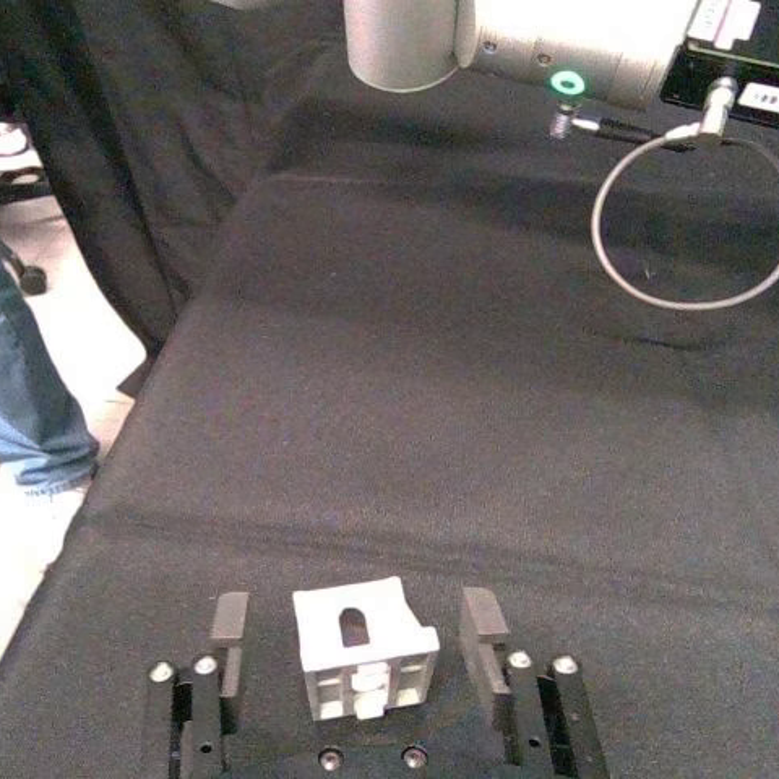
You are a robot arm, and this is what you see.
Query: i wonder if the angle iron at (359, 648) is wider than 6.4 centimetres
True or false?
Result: false
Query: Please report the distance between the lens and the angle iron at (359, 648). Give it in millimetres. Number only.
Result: 161
